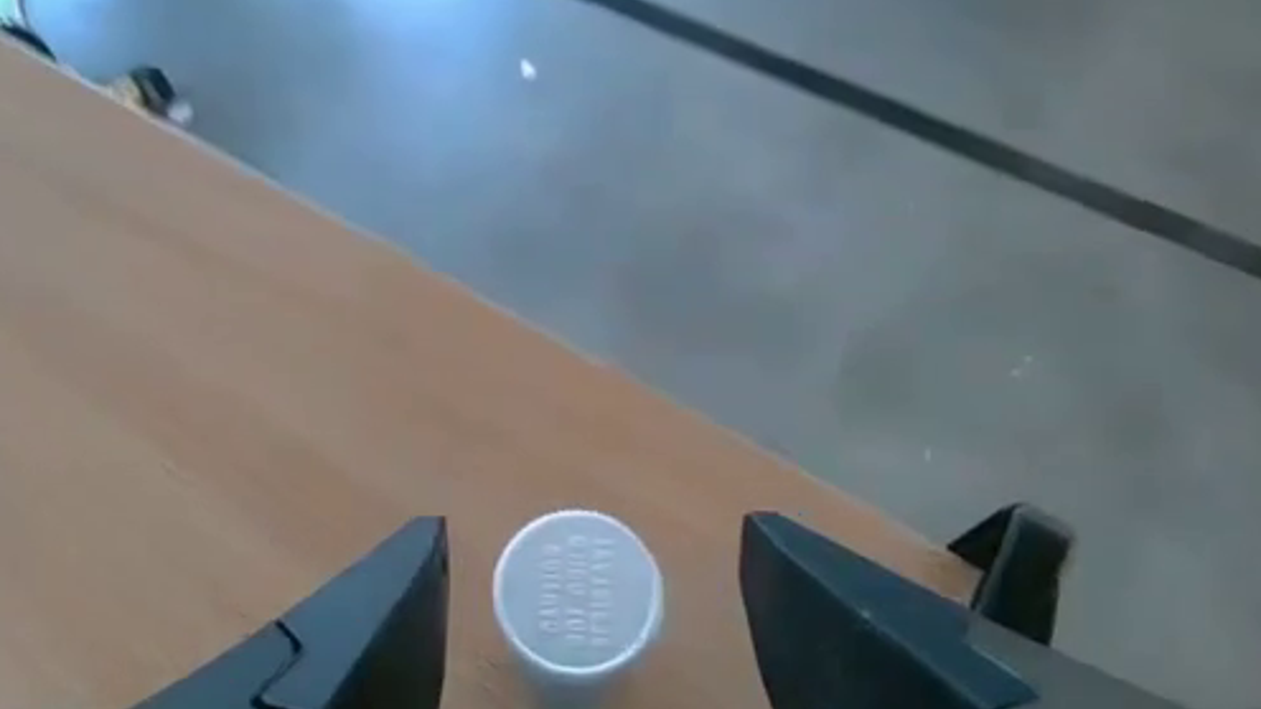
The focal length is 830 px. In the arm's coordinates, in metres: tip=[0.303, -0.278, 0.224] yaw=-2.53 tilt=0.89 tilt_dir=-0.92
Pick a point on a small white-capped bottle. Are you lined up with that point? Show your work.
Small white-capped bottle: pixel (578, 593)
Where the gripper would land if it went straight down: (602, 598)
Offset right in the picture ≈ -0.004 m
Offset up in the picture ≈ 0.001 m
Picture right, in the arm's axes = (cos(yaw), sin(yaw)) = (cos(-2.53), sin(-2.53)) = (-0.819, -0.574)
Picture up, in the arm's axes = (-sin(yaw), cos(yaw)) = (0.574, -0.819)
Move = offset right × picture right + offset up × picture up = -0.004 × (-0.819, -0.574) + 0.001 × (0.574, -0.819) = (0.004, 0.001) m
New position = tip + move = (0.303, -0.278) + (0.004, 0.001) = (0.307, -0.277) m
Distance to move = √(0.004² + 0.001²) = 0.004 m
Lined up (within 0.02 m)? 0.004 < 0.02, so yes
